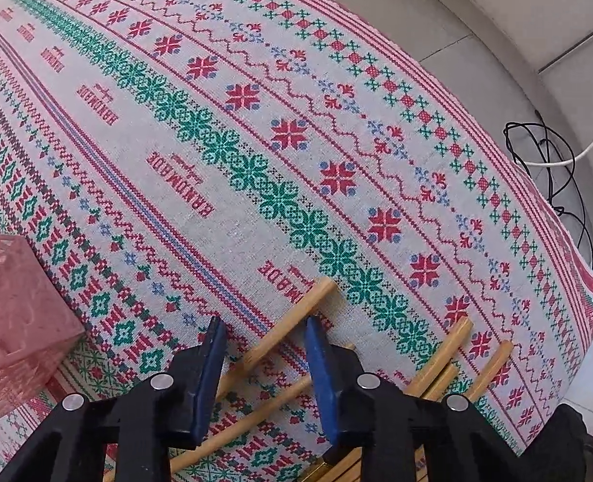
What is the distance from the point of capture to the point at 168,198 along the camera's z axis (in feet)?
0.386

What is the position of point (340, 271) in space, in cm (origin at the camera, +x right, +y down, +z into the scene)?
(1.8, 1.2, 12.3)

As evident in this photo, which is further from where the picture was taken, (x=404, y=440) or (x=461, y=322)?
(x=461, y=322)

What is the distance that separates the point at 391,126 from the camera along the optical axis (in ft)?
0.418

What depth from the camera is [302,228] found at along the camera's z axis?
12.2 centimetres

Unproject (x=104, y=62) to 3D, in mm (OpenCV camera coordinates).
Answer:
(-101, -100, 116)

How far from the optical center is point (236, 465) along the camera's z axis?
115 mm

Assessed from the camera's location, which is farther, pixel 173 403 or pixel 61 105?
pixel 61 105

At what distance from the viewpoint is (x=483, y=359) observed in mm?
129

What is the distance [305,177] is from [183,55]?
0.088m

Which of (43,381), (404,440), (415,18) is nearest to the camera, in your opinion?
(404,440)

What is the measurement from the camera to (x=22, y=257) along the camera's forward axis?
3.96 inches

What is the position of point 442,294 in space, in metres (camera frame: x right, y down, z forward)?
(0.069, 0.024, 0.127)

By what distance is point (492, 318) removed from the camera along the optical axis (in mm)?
130

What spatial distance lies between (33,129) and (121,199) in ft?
0.273

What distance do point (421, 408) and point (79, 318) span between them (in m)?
0.147

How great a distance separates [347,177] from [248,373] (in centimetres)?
9.4

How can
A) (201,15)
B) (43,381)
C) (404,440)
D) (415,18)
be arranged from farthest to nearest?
(415,18), (201,15), (43,381), (404,440)

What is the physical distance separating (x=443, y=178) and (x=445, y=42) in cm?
51.4

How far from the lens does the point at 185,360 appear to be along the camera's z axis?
8.5cm

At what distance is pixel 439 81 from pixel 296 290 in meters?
0.134

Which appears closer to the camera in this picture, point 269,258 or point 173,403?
point 173,403

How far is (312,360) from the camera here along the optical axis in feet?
0.328
